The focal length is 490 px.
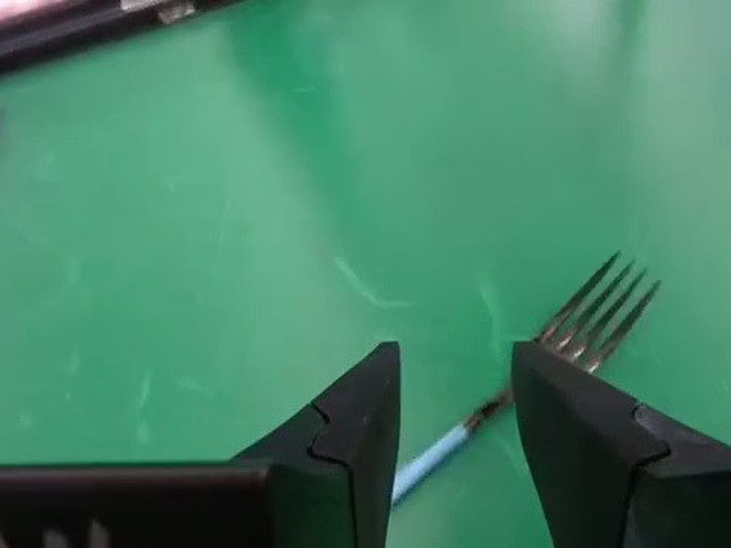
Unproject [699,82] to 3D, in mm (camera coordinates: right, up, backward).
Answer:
(160, 92, -221)

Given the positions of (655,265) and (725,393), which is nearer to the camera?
(725,393)

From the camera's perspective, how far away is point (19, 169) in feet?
1.048

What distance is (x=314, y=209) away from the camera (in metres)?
0.234

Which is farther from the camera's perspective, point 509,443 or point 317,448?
point 509,443

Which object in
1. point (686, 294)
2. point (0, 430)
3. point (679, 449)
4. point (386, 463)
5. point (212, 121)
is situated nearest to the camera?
point (679, 449)

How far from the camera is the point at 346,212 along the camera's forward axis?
0.747ft

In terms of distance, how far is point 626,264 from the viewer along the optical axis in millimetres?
175

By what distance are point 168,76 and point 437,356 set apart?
286 millimetres

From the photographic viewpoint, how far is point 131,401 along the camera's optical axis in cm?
19.6

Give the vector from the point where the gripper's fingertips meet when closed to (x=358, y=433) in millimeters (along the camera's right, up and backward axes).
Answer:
(-21, -1, 42)

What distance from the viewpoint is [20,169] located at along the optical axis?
31.9 cm

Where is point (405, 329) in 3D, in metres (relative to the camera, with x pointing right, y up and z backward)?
(0.015, -0.021, -0.183)

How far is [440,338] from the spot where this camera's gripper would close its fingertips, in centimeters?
7.0

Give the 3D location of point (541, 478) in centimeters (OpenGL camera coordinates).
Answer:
(3.2, -3.7, -8.6)

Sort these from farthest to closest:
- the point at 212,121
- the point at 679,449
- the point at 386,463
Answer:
the point at 212,121
the point at 386,463
the point at 679,449

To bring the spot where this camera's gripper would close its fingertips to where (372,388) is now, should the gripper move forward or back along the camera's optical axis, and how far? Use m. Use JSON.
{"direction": "back", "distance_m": 0.027}

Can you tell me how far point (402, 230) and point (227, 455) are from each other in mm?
110

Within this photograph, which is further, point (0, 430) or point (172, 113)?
point (172, 113)

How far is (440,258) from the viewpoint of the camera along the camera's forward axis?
199 millimetres

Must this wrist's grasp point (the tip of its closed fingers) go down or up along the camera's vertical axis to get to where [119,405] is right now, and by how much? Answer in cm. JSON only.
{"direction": "down", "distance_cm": 3.0}

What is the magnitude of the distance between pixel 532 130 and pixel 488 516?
17.2 cm

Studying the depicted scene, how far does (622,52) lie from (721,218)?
0.120 meters

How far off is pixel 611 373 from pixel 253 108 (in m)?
0.243

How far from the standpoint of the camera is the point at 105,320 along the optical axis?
0.225 m

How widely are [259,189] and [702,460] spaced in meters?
0.228

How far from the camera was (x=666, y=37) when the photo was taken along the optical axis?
0.246m
